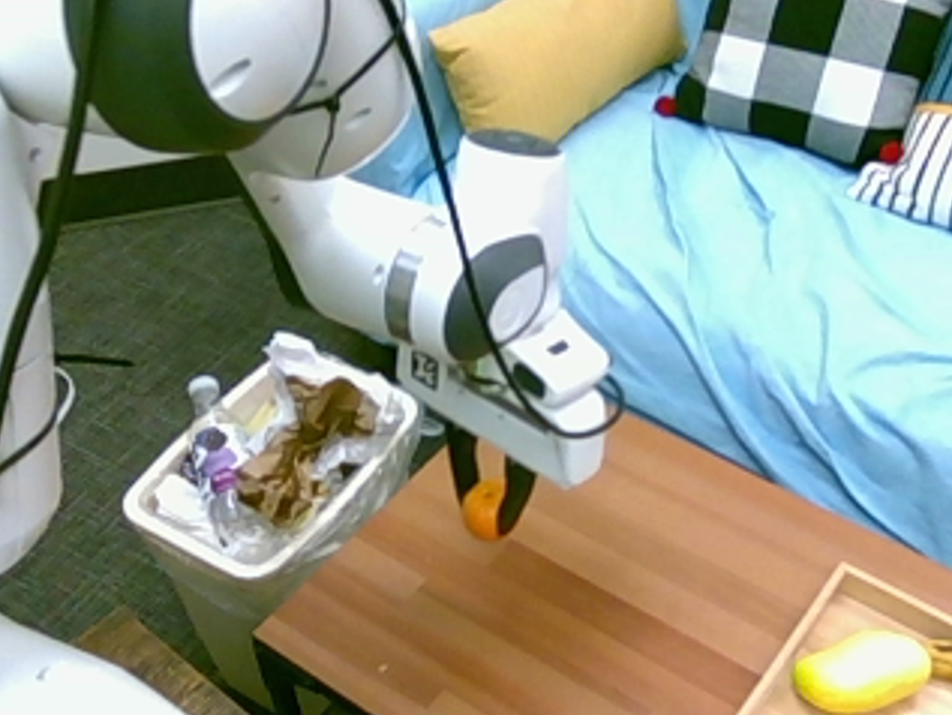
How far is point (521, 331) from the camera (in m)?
0.827
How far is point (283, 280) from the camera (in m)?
0.827
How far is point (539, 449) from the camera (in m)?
0.955
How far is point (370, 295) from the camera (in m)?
0.809
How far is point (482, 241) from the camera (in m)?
0.799
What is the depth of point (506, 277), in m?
0.793
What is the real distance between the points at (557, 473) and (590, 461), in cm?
2.8
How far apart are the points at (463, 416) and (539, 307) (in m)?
0.185
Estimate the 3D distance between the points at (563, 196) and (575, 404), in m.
0.156
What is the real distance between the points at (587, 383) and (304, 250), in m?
0.240
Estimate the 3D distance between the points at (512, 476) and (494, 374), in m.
0.118
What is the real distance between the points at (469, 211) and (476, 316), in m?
0.078
